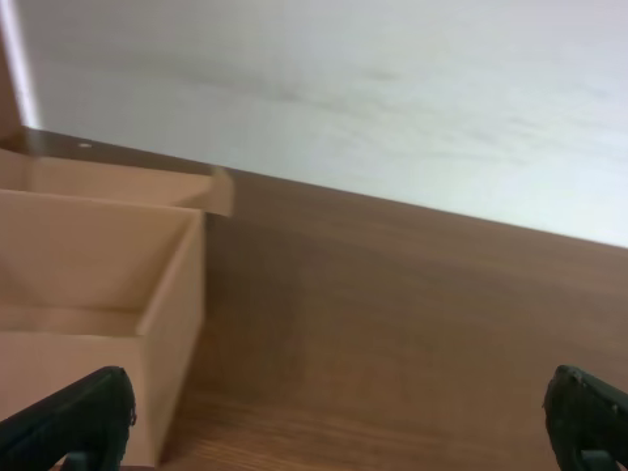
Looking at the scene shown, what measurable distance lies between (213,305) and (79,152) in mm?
413

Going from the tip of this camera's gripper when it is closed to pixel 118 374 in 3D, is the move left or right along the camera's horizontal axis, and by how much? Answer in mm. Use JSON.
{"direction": "left", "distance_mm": 48}

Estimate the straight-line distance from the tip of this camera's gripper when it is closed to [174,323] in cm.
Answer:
18.9

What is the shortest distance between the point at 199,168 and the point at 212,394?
423mm

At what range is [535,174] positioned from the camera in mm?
567

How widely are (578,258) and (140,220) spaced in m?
0.530

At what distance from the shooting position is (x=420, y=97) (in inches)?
21.79

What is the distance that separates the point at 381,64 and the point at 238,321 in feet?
1.234

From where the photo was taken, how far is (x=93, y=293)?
350 mm

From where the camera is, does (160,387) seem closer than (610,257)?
Yes

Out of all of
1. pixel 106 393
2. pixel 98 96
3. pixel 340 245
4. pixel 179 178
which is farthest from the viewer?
pixel 98 96

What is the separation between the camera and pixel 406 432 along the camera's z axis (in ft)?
0.942

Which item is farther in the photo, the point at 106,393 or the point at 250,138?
the point at 250,138

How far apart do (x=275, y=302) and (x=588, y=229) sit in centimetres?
47.9

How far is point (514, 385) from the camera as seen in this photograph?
0.334 meters

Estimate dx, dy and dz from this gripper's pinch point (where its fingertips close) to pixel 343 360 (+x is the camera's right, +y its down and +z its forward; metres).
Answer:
(0.018, 0.066, 0.244)

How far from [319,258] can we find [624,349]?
31.6cm

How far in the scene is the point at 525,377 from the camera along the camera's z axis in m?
0.343

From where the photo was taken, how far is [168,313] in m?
0.243

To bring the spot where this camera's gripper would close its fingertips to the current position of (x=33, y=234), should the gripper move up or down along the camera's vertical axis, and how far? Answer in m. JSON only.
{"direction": "up", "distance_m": 0.034}

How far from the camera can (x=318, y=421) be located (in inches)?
11.33

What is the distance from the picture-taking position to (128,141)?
68.1 cm

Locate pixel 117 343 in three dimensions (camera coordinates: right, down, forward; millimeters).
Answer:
(-88, 49, 197)

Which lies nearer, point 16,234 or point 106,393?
point 106,393

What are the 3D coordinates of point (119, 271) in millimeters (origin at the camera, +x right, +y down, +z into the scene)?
(-150, 28, 340)

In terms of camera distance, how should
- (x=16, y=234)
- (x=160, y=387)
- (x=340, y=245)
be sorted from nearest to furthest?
(x=160, y=387)
(x=16, y=234)
(x=340, y=245)

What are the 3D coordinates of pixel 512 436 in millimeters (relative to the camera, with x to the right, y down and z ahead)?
(142, 144, 292)
